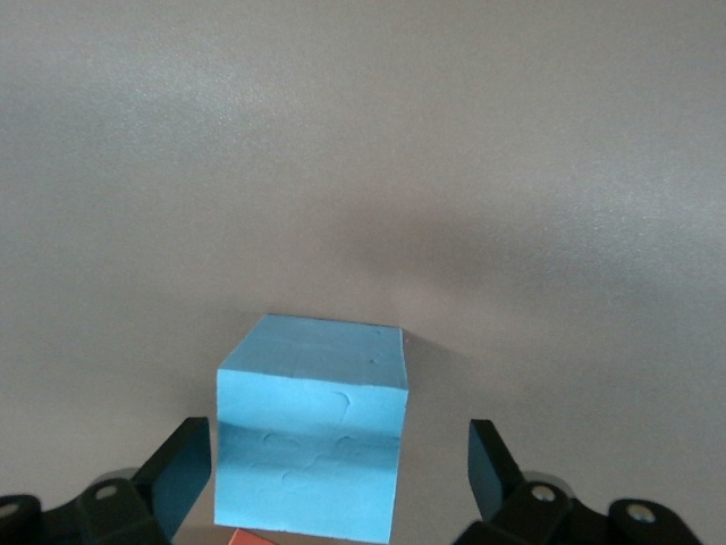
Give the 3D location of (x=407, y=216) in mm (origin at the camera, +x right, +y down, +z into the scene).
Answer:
(17, -26, 185)

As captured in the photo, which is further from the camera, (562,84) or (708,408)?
(708,408)

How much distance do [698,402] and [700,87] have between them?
0.136 meters

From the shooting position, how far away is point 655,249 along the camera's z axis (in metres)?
0.185

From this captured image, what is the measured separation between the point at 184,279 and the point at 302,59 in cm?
10.6

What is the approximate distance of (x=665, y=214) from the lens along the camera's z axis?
18.2 cm

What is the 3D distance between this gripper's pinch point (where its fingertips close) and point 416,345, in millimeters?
57

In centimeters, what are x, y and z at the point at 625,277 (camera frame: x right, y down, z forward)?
(11.1, 0.0, 18.8)

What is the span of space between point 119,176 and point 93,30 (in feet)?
0.186

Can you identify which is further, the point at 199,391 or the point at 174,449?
the point at 199,391

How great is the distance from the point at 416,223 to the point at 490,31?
79 mm

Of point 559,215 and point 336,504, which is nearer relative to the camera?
point 336,504

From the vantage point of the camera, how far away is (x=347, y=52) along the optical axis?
172 mm

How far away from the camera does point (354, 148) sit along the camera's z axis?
0.180 metres

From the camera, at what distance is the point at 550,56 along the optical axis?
17.0cm

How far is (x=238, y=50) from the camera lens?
0.173 m

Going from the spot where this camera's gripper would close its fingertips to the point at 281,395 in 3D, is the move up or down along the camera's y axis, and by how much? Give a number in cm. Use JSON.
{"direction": "up", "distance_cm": 2.4}

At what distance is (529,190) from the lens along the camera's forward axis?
0.181 meters

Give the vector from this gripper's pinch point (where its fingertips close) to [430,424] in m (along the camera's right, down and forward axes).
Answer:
(0.040, 0.007, 0.042)

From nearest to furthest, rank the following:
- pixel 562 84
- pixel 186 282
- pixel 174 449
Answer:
pixel 174 449
pixel 562 84
pixel 186 282

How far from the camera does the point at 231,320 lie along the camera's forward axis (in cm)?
19.8

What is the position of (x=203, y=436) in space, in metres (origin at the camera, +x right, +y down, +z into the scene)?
(-0.054, 0.053, 0.146)

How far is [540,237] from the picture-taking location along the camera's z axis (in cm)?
18.6

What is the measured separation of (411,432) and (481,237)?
0.315 ft

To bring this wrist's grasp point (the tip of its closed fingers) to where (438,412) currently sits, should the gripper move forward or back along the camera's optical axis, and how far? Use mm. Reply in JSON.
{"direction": "forward", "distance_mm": 40}

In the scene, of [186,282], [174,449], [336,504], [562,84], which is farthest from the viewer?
[186,282]

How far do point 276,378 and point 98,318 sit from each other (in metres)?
0.113
